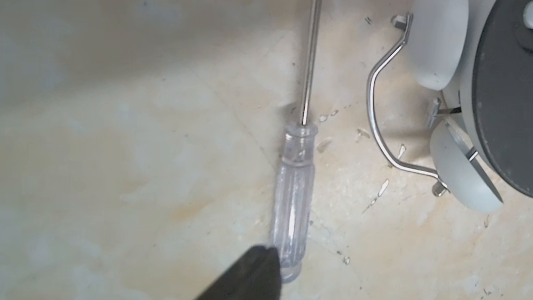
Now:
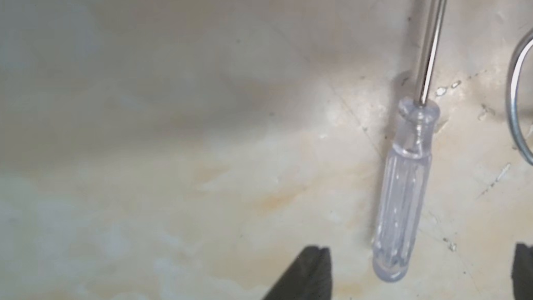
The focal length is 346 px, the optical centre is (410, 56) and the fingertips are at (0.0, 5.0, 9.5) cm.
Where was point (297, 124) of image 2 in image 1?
[207, 144]
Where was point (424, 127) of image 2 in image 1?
[306, 140]
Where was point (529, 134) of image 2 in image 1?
[399, 152]
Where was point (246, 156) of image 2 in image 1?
[164, 170]
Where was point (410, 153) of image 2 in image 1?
[295, 163]
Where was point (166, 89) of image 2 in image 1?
[104, 115]
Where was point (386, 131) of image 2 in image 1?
[279, 150]
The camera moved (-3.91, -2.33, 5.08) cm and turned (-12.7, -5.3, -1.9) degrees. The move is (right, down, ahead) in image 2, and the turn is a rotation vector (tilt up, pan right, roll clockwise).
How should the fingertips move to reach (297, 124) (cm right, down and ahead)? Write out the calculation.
Same point in image 1: (207, 144)
Lens distortion: small
Without the rotation = (207, 144) rotated by (12.7, 5.3, 1.9) degrees = (251, 58)
Disparity in y = 58 - 124 = -66 px
Pixels from centre = 58 - 56 = 2 px
Depth = (focal length × move down - pixels from centre × move ahead) / disparity = (346 × (-2.33) - 2 × 5.08) / (-66) = (-806.18 - 10.16) / (-66) = -816.34 / (-66) = 12.4 cm
Right of the camera = (x - centre x) × depth / focal length = (297 - 410) × 12.4 / 346 = -4.0 cm
Down from the camera = (y - centre y) × depth / focal length = (124 - 56) × 12.4 / 346 = 2.4 cm
From the fingertips = (right, down, depth) - fingertips = (-4.0, 2.4, 12.4) - (0.0, 5.0, 9.5) = (-4.0, -2.6, 2.9) cm
Would closing now pinch that exact spot? no
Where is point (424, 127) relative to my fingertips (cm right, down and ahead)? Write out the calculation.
Same point in image 1: (306, 140)
Lens distortion: small
Without the rotation = (306, 140) rotated by (12.7, 5.3, 1.9) degrees = (341, 58)
Disparity in x = 341 - 424 = -83 px
Pixels from centre = 341 - 410 = -69 px
Depth = (focal length × move right - pixels from centre × move ahead) / disparity = (346 × (-3.91) - (-69) × 5.08) / (-83) = (-1352.86 - (-350.52)) / (-83) = -1002.34 / (-83) = 12.1 cm
Right of the camera ≈ 0.5 cm
Down from the camera ≈ 2.3 cm
From the fingertips = (right, down, depth) - fingertips = (0.5, 2.3, 12.1) - (0.0, 5.0, 9.5) = (0.5, -2.7, 2.6) cm
Would closing now pinch that exact spot? no
